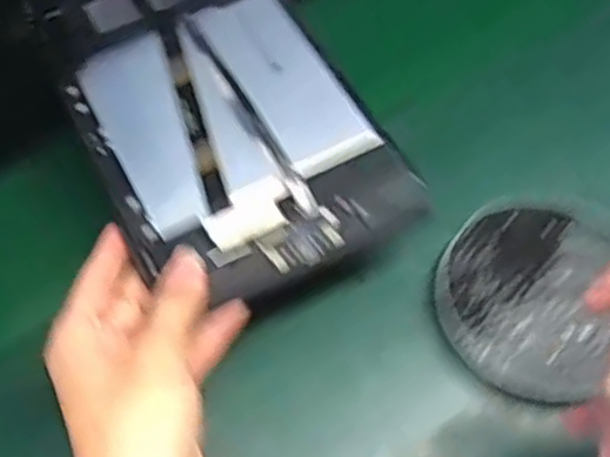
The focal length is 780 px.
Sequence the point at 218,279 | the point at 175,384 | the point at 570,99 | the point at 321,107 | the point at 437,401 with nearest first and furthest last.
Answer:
the point at 175,384
the point at 218,279
the point at 321,107
the point at 437,401
the point at 570,99

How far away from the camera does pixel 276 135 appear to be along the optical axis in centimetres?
43.0

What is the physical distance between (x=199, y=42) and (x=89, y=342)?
0.20 meters

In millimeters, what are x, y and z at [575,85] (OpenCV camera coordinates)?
(261, -140, 785)

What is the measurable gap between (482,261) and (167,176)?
189 millimetres

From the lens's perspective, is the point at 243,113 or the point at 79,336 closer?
the point at 79,336

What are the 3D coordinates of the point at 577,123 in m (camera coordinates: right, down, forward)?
(0.267, -0.104, 0.799)

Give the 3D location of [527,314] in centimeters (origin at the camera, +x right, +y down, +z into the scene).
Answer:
(12.3, 4.8, 45.1)

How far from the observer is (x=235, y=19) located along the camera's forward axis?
477 millimetres

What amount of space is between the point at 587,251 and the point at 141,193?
255mm

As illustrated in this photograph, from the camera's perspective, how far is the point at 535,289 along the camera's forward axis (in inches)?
18.00

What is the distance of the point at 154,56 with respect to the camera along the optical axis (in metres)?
0.46

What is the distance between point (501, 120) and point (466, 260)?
42.7 cm

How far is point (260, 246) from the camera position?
39.9cm

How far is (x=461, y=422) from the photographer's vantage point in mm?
493

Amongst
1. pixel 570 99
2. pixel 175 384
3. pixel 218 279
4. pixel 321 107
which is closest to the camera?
pixel 175 384

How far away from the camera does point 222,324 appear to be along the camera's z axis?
15.46 inches

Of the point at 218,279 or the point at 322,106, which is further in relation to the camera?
the point at 322,106

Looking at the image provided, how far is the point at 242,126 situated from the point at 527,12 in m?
0.46

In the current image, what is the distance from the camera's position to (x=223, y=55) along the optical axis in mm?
461

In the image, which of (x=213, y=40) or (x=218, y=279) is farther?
(x=213, y=40)

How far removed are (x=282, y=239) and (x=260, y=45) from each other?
135mm

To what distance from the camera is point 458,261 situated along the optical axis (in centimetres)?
46.5
